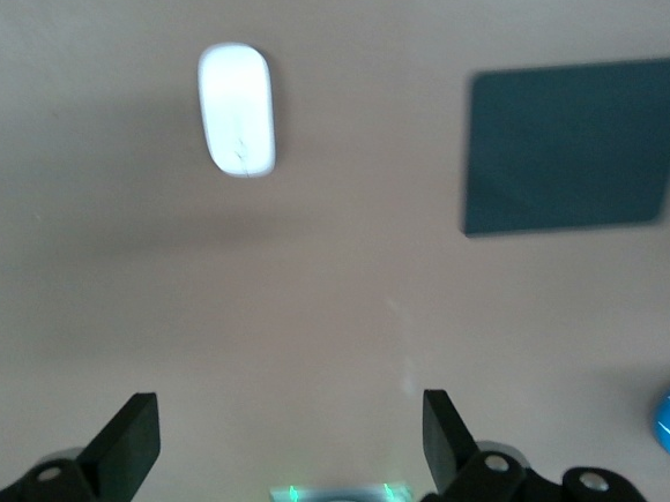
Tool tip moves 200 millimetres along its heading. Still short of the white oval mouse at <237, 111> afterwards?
yes

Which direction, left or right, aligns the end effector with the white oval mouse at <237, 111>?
left

